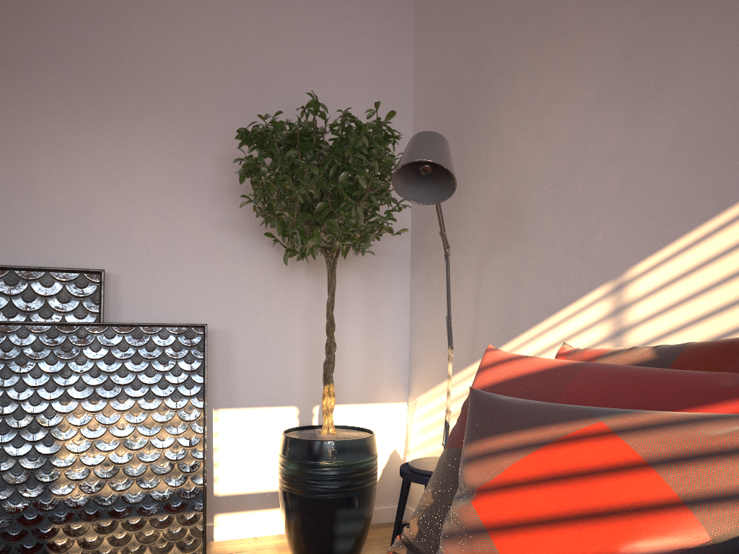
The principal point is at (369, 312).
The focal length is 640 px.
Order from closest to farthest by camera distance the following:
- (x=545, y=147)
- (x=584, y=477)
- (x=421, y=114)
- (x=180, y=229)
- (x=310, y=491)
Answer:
(x=584, y=477), (x=545, y=147), (x=310, y=491), (x=180, y=229), (x=421, y=114)

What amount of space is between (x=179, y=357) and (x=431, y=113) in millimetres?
1698

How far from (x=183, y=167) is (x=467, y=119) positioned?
51.9 inches

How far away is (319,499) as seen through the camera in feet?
8.56

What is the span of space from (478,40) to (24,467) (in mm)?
2574

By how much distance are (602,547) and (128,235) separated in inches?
98.3

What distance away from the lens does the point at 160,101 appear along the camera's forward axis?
292 cm

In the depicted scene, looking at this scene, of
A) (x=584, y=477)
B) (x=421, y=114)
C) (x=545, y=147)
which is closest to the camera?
(x=584, y=477)

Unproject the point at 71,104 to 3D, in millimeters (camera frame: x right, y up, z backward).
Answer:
(-1298, 904, -2787)

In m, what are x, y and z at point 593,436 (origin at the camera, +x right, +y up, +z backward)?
(0.39, -0.22, -1.11)

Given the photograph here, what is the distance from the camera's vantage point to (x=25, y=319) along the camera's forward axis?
263 centimetres

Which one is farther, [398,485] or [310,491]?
[398,485]

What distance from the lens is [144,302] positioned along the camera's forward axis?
289 cm

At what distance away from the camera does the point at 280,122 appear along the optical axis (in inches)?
102

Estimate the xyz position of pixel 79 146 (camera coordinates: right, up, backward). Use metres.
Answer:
(-1.27, 0.73, -2.80)

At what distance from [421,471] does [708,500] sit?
1.45 meters

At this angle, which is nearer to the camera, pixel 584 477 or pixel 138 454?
pixel 584 477

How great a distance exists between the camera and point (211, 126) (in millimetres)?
3010

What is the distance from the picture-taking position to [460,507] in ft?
3.74

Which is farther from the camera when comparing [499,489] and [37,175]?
[37,175]

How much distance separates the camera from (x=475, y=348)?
275cm

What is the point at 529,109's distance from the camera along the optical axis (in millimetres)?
2434

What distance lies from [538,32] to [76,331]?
85.4 inches
